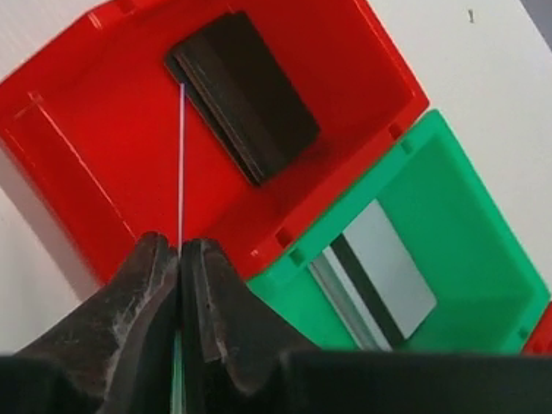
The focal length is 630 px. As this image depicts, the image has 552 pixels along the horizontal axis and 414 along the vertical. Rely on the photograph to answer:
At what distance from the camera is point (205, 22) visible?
1.079 feet

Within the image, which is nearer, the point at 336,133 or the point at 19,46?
the point at 19,46

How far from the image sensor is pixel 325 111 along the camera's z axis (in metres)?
0.354

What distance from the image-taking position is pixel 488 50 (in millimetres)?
500

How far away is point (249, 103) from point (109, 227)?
0.394 feet

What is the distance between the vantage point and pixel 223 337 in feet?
0.270

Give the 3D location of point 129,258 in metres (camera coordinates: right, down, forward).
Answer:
(-0.027, 0.010, 0.116)

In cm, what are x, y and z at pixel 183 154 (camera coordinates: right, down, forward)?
(-4.8, -2.7, 32.4)

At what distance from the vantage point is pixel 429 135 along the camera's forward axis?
31.3 centimetres

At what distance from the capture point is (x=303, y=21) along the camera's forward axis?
32.6cm

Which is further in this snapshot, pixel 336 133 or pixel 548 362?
pixel 336 133

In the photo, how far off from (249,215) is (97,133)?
84 mm

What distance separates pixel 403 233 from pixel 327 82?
9.6 centimetres

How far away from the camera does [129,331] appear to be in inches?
3.28

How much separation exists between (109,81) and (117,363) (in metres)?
0.255

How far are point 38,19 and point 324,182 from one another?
6.23 inches

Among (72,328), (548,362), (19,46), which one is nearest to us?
(548,362)

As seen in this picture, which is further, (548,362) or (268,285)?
(268,285)

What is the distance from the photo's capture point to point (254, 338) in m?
0.083

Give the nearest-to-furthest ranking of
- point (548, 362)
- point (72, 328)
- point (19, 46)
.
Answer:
point (548, 362), point (72, 328), point (19, 46)

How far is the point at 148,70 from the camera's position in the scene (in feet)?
1.044

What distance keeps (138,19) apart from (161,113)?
8.2 centimetres

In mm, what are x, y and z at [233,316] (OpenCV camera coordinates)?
(-6, 15, 90)
